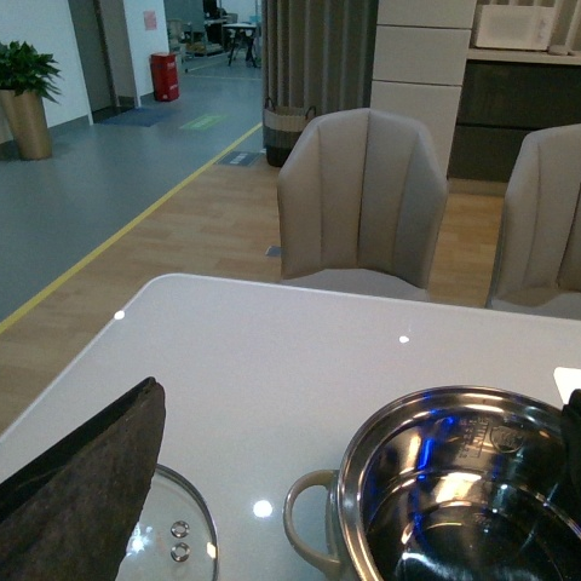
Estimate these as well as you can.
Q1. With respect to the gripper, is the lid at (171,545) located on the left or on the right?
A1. left

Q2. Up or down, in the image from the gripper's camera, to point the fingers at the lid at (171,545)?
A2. down

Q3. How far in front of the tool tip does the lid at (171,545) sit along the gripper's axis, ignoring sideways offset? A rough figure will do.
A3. ~19 cm

